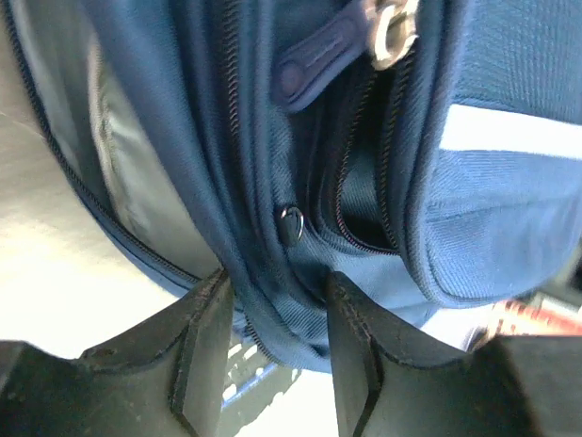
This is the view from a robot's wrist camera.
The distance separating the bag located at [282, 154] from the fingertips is 57 millimeters.
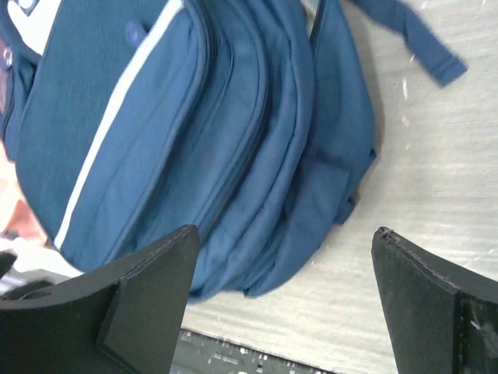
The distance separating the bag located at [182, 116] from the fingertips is 99 millimeters.
